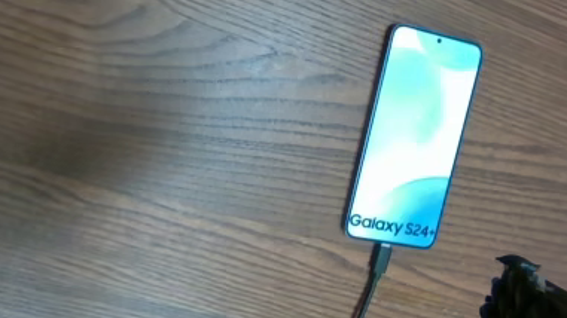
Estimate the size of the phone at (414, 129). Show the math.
Real size: about 15.5 cm
Opposite edges: (386, 242), (438, 34)
Size in the image = sqrt((438 - 386)^2 + (242 - 34)^2) = 214 px
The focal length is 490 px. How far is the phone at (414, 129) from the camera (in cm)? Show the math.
Depth = focal length * real size / size in the image = 490 * 15.5 / 214 = 35.5 cm
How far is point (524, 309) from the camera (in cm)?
8.8
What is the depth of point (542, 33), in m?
0.37
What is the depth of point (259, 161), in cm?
33.9
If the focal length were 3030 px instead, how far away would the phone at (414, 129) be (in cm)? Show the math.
Depth = focal length * real size / size in the image = 3030 * 15.5 / 214 = 219.5 cm
